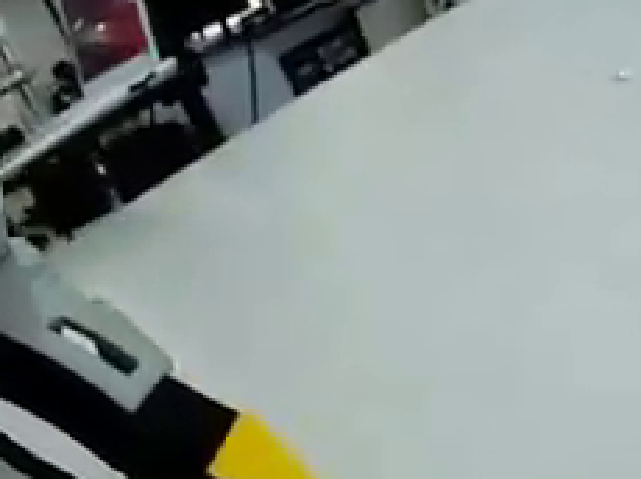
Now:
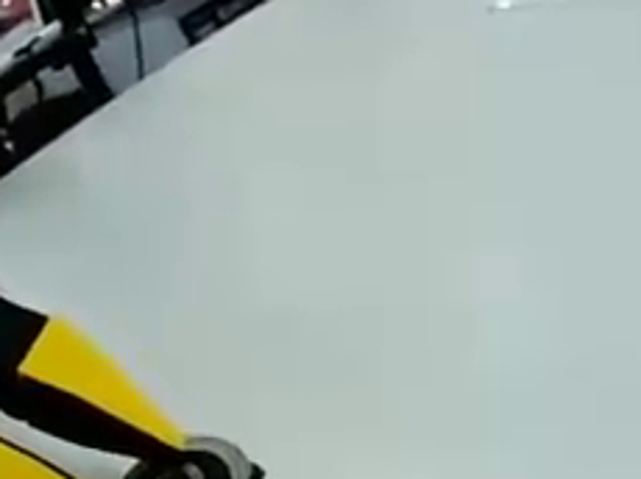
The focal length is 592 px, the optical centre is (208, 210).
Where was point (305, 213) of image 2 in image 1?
[444, 287]
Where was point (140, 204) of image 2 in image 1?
[266, 260]
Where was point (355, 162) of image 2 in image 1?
[492, 237]
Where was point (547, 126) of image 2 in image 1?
out of view
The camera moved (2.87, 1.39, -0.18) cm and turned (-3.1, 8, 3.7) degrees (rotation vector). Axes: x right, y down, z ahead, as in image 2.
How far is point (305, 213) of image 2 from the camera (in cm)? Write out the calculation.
Match in image 1: (444, 287)
Lens distortion: too large to triangulate
Depth by eye ≈ 27.1 cm
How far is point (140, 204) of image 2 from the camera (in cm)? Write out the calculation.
Match in image 1: (266, 260)
Lens distortion: small
With the camera's turn undone = (266, 260) rotated by (3.1, -8, -3.7) degrees = (185, 227)
Shift in x = 185 - 140 = 45 px
Pixels from centre = 185 - 208 = -23 px
Depth = (focal length · move right - pixels from centre · move ahead) / shift = (592 · 2.87 - (-23) · (-0.18)) / 45 = (1699.04 - 4.14) / 45 = 1694.9 / 45 = 37.7 cm
